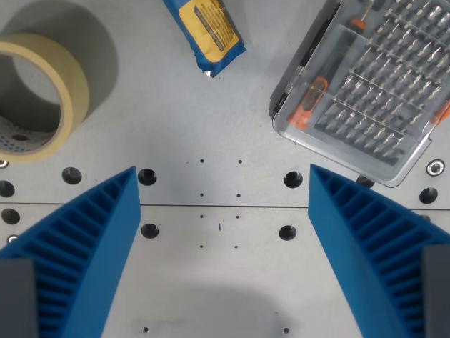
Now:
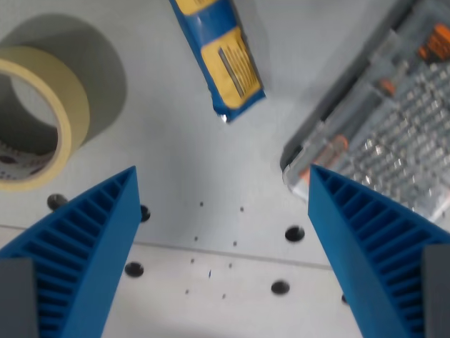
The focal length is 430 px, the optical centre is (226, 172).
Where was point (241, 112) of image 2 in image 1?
[224, 66]
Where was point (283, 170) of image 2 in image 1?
[272, 118]
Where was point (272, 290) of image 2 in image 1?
[280, 236]
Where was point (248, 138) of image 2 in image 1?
[236, 93]
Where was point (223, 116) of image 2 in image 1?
[208, 72]
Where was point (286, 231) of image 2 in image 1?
[285, 178]
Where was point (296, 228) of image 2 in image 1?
[294, 173]
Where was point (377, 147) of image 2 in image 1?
[357, 84]
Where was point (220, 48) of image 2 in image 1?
[195, 7]
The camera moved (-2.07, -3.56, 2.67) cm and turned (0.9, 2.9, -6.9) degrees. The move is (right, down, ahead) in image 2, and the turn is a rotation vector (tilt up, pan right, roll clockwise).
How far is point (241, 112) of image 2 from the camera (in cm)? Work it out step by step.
In image 1: (224, 66)
Lens distortion: small
With the camera's turn undone = (224, 66) rotated by (-0.9, -2.9, 6.9) degrees = (215, 72)
Disparity in y = 72 - 112 = -40 px
Pixels from centre = 72 - 172 = -100 px
Depth = (focal length × move down - pixels from centre × move ahead) / disparity = (430 × (-3.56) - (-100) × 2.67) / (-40) = (-1530.8 - (-267)) / (-40) = -1263.8 / (-40) = 31.6 cm
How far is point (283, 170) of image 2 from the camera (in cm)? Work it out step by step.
In image 1: (272, 118)
Lens distortion: small
With the camera's turn undone = (272, 118) rotated by (-0.9, -2.9, 6.9) degrees = (256, 130)
Disparity in y = 130 - 170 = -40 px
Pixels from centre = 130 - 172 = -42 px
Depth = (focal length × move down - pixels from centre × move ahead) / disparity = (430 × (-3.56) - (-42) × 2.67) / (-40) = (-1530.8 - (-112.14)) / (-40) = -1418.66 / (-40) = 35.5 cm
